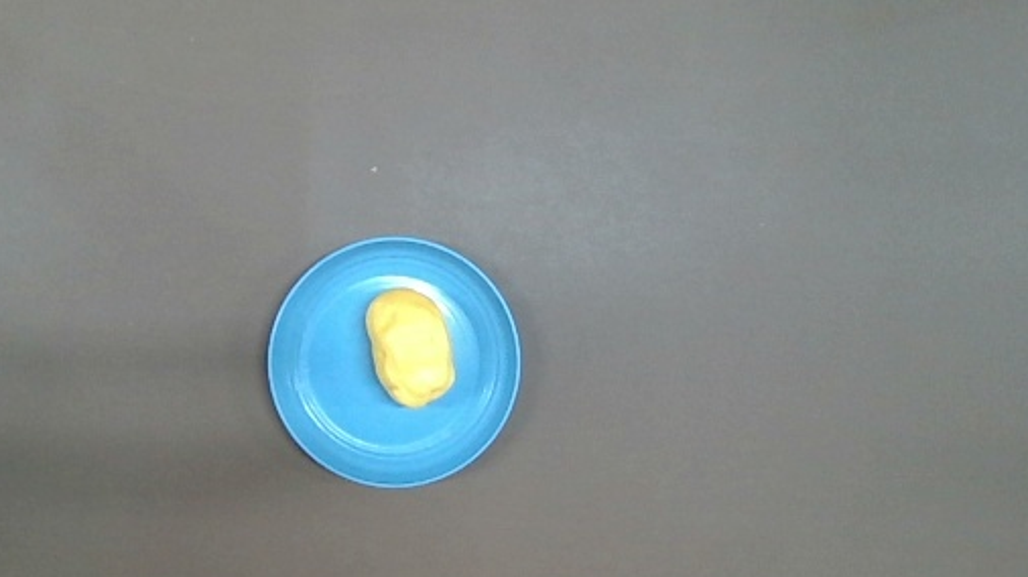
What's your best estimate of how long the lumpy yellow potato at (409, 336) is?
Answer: Approximately 3.6 in.
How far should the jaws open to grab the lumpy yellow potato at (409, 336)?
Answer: Around 2.3 in, I'd say.
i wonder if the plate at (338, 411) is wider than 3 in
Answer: yep
